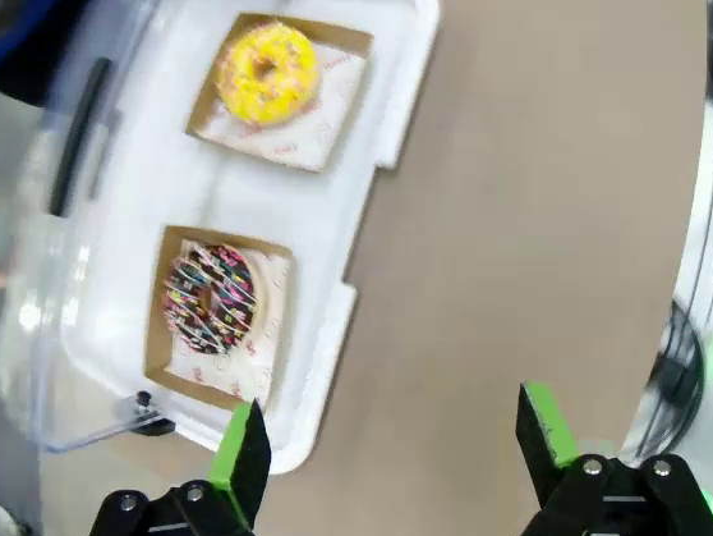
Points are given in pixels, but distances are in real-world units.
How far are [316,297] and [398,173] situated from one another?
0.122 meters

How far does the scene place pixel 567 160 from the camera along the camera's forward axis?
1.119 ft

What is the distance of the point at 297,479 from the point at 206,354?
0.141 m

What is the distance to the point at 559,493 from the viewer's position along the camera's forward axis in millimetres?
83

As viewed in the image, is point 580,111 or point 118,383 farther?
point 118,383

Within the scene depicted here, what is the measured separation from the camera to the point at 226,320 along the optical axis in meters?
0.359

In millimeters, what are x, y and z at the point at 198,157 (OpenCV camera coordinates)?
(-150, -104, 414)

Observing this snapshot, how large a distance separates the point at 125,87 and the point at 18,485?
2284 millimetres

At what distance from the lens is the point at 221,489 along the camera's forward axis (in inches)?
3.90

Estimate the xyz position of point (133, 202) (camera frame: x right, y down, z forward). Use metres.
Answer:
(-0.228, -0.066, 0.433)

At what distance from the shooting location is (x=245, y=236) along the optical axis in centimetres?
36.1

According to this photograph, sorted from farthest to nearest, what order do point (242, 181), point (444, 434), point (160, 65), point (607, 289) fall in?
point (160, 65) > point (242, 181) > point (444, 434) > point (607, 289)

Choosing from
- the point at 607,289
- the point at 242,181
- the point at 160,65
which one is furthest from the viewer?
the point at 160,65

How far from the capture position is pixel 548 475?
101 mm

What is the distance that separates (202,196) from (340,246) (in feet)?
0.479

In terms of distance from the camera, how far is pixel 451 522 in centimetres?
35.7

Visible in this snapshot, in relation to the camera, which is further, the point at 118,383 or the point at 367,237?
the point at 118,383

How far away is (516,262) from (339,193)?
154 mm

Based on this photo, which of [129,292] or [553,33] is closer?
[553,33]

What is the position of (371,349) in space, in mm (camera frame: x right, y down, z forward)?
(12, 67, 375)

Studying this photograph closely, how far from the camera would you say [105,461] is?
1334 mm

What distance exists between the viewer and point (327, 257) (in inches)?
14.82

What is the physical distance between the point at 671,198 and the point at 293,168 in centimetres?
32.4
